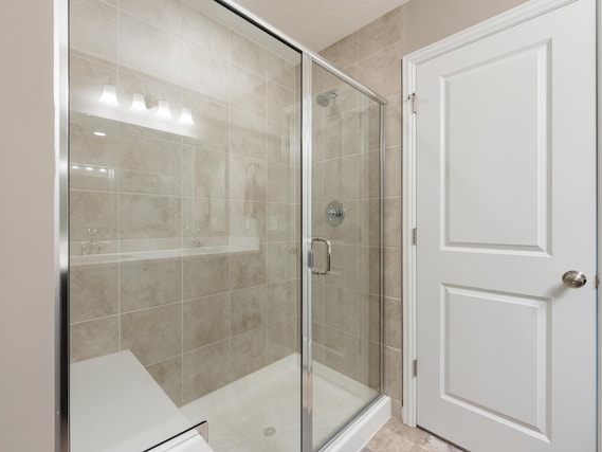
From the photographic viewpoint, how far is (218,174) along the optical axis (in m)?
1.31

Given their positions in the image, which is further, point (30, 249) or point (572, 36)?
point (572, 36)

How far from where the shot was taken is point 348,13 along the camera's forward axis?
68.0 inches

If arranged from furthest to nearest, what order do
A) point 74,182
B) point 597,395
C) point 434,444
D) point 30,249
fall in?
1. point 434,444
2. point 597,395
3. point 74,182
4. point 30,249

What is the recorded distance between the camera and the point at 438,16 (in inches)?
59.2

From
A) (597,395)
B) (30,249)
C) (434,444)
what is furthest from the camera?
(434,444)

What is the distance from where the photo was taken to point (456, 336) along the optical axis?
4.78 feet

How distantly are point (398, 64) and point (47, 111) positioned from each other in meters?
1.81

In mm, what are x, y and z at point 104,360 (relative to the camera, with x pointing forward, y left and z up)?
(1125, 755, -517)

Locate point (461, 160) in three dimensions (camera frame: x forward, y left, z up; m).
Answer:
(1.43, -0.82, 0.33)

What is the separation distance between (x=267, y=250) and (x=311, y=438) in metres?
0.89

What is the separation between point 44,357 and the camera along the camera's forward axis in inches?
12.9

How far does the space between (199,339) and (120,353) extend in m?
0.32

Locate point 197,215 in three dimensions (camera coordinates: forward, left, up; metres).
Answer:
(1.27, 0.45, 0.05)

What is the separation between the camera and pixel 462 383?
4.72ft

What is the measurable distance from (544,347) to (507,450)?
535 mm

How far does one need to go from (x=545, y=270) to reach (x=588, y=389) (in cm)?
48

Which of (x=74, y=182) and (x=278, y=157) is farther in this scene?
(x=278, y=157)

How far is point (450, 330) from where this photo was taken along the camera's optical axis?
4.86ft

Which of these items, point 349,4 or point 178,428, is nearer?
point 178,428

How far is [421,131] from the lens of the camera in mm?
1578

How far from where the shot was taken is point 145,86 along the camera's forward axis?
1.15 meters

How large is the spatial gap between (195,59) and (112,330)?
1200mm
